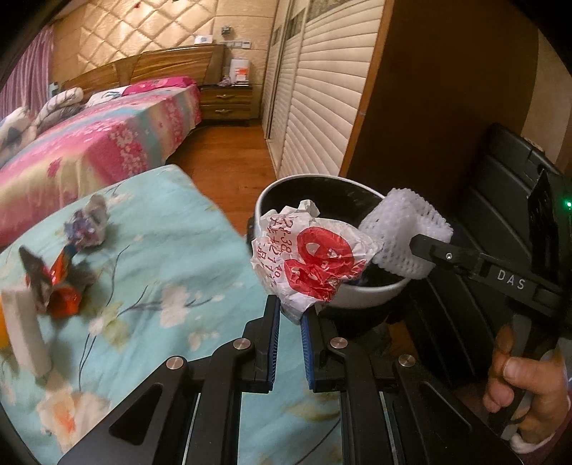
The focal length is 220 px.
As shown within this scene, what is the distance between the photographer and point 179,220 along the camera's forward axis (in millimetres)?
245

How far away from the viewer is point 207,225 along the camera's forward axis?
243 mm

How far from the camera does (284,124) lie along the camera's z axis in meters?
1.138

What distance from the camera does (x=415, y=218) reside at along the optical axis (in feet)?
0.428

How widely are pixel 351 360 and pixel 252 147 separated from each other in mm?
1762

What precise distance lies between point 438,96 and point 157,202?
0.544 metres

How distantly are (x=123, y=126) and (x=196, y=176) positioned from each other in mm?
652

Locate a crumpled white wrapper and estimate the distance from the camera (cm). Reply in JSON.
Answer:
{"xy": [311, 258], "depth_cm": 10.2}

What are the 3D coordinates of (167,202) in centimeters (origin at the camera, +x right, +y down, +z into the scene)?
(-15.7, -5.5, 25.4)

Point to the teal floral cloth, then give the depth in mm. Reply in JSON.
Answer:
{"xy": [179, 279], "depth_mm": 196}

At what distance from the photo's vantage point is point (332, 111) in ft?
1.710

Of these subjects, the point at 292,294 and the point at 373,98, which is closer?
the point at 292,294

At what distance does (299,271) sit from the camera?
4.03 inches

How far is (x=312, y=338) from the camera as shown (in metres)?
0.079

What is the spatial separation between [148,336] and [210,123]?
2226 mm

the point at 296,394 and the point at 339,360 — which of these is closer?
the point at 339,360

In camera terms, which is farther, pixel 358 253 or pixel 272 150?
pixel 272 150

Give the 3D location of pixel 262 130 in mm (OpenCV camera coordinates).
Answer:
(-249, -1098, 1928)

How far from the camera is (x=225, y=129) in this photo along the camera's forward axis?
6.047 feet
